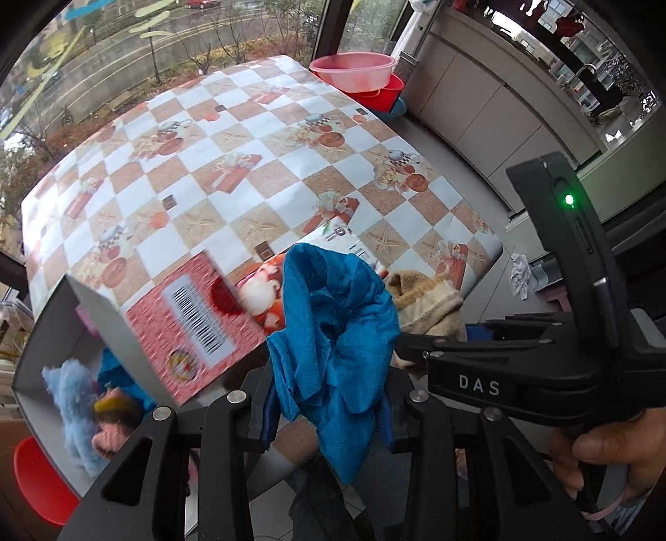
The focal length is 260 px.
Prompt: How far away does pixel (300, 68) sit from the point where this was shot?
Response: Approximately 48.8 centimeters.

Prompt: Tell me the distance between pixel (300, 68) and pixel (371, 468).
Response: Approximately 87.5 centimeters.

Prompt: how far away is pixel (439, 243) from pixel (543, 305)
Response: Approximately 142.8 centimeters.

